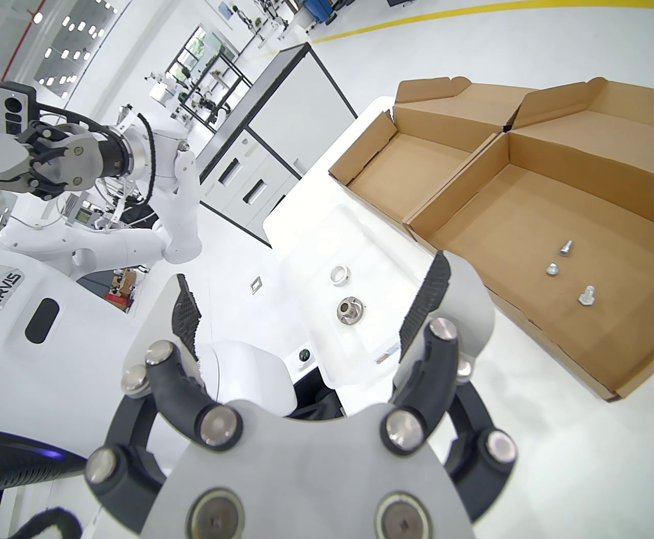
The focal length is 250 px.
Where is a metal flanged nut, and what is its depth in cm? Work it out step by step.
Location: (350, 309)
Endpoints: (342, 323), (357, 298)
Span in pixels = √((357 - 342)² + (323 - 298)²) = 29 px
Physical span ≈ 5.5 cm
Distance from the camera = focal length × physical span / span in pixels = 250 × 5.5 / 29 = 47.4 cm
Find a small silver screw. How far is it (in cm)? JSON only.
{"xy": [441, 328], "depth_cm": 7.3}
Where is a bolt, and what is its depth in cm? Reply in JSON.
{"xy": [500, 446], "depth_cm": 5.7}
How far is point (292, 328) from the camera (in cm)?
158.8
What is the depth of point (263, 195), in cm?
111.1
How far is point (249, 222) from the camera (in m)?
1.176
